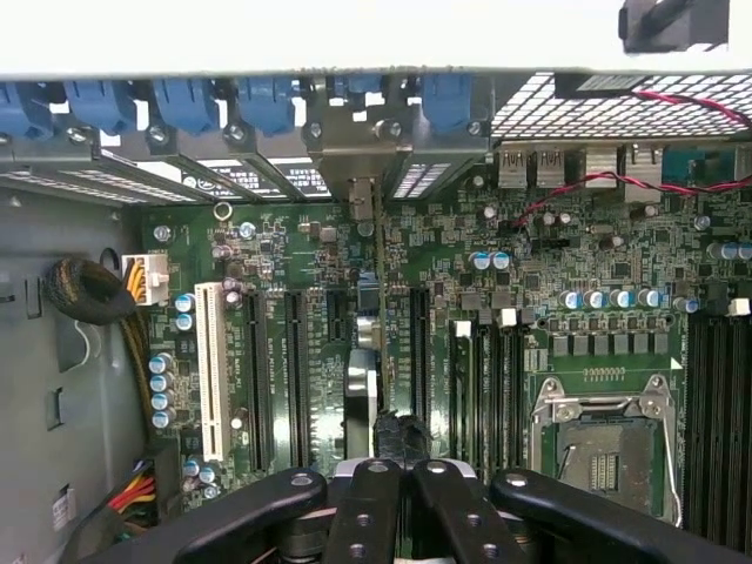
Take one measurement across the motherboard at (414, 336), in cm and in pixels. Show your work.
True size ≈ 27.4 cm
Endpoints: (151, 329), (689, 345)
Size in pixels = sqrt((689 - 151)^2 + (345 - 329)^2) = 538 px
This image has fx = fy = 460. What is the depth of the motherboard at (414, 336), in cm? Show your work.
Distance from the camera = focal length * true size / size in pixels = 460 * 27.4 / 538 = 23.4 cm
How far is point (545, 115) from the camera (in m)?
0.161
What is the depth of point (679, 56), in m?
0.080
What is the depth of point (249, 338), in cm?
22.9
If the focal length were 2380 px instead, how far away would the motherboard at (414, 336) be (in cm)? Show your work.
Distance from the camera = focal length * true size / size in pixels = 2380 * 27.4 / 538 = 121.2 cm
